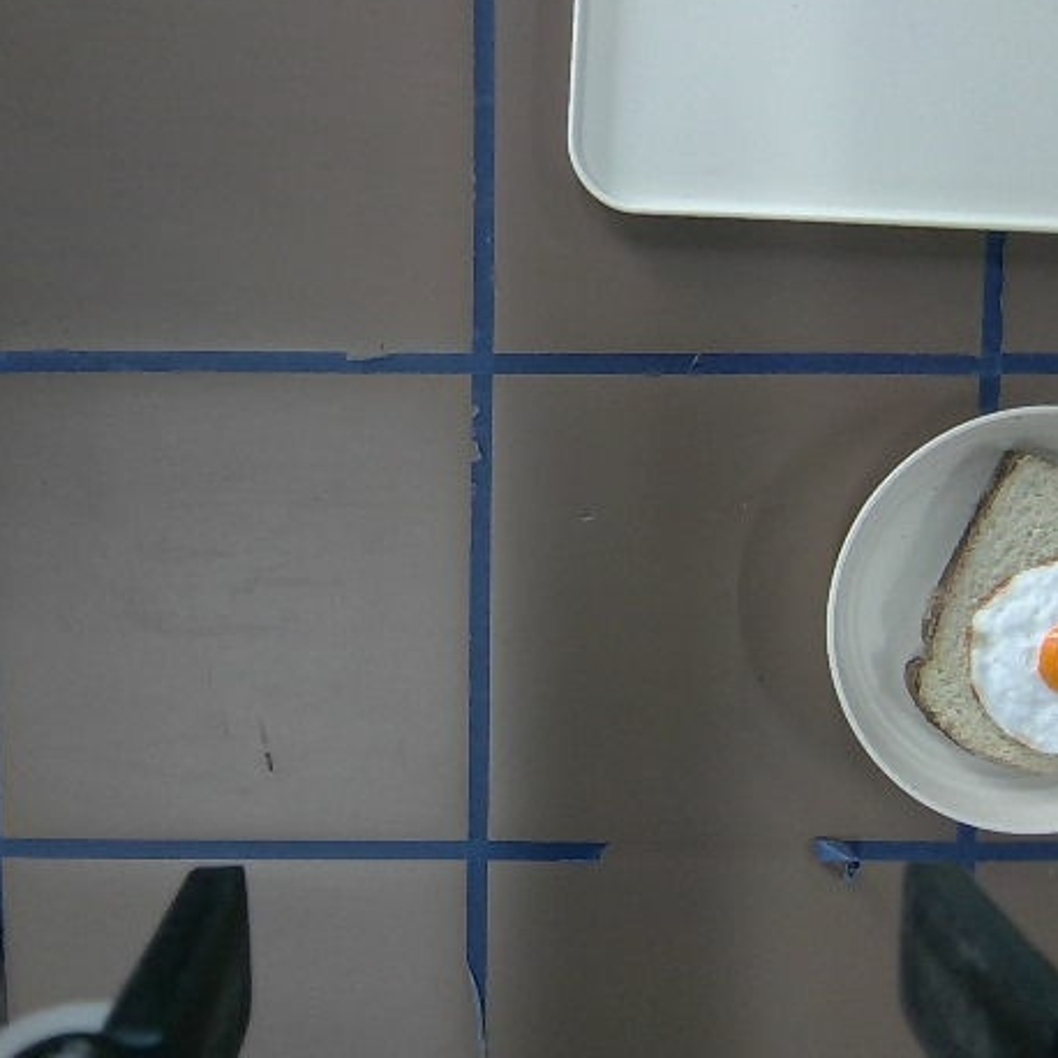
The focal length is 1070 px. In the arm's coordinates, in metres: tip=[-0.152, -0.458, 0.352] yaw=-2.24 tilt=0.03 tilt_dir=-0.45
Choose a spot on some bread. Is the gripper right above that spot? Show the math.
Bread: pixel (1038, 516)
Where the gripper would land: (513, 567)
Error right in the picture ≈ 0.243 m
Error up in the picture ≈ 0.024 m
Picture right, in the arm's axes = (cos(yaw), sin(yaw)) = (cos(-2.24), sin(-2.24)) = (-0.620, -0.784)
Picture up, in the arm's axes = (-sin(yaw), cos(yaw)) = (0.784, -0.620)
Move = error right * picture right + error up * picture up = 0.243 * (-0.620, -0.784) + 0.024 * (0.784, -0.620) = (-0.132, -0.205) m
New position = tip + move = (-0.152, -0.458) + (-0.132, -0.205) = (-0.284, -0.663) m
Distance to move = sqrt((-0.132)^2 + (-0.205)^2) = 0.244 m
Lined up (within 0.02 m)? 0.244 >= 0.02, so no
